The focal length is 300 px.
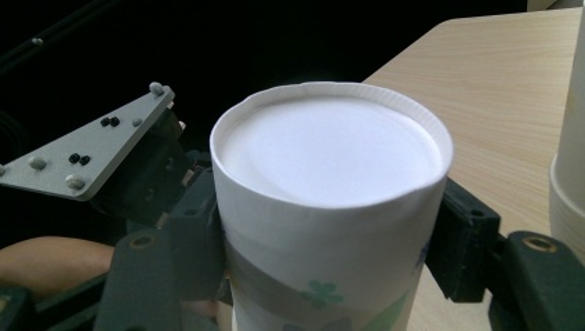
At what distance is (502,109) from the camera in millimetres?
329

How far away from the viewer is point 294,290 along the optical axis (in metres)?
0.069

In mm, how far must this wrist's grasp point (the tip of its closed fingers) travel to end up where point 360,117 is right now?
36

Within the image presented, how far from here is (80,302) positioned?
0.065m

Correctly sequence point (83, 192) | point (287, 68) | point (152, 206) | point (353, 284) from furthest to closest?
point (287, 68), point (152, 206), point (83, 192), point (353, 284)

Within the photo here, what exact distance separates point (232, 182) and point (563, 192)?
0.494 feet

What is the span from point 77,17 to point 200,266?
2.387 ft

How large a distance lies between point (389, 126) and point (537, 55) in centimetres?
41.6

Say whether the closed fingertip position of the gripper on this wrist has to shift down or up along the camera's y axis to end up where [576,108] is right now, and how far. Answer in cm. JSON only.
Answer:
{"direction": "up", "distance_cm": 3.0}

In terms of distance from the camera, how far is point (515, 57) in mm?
387

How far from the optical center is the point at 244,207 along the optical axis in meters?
0.063

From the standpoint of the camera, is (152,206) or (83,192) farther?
(152,206)

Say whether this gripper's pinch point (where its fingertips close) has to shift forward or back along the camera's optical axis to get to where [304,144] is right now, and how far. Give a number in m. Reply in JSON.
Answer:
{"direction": "back", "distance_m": 0.034}

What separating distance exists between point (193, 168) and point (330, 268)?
0.131 m

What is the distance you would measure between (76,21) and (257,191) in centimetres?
73.5

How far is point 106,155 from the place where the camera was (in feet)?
0.411

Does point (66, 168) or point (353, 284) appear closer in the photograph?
point (353, 284)

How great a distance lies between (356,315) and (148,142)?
122mm

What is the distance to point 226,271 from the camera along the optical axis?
85 mm

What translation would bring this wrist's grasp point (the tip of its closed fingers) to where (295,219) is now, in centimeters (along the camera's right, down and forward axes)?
(-0.8, 0.2, -5.4)

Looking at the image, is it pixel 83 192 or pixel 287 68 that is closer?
pixel 83 192

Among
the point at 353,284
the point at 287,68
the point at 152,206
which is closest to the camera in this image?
the point at 353,284

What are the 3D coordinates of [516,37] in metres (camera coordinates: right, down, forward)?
(0.317, -0.181, 0.417)

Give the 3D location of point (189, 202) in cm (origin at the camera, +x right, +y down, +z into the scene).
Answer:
(-2.7, 0.9, 7.8)

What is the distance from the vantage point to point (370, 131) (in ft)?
0.268

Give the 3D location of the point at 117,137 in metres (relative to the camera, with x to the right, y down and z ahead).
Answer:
(-0.075, -0.013, 0.129)

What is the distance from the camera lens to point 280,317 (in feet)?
0.247
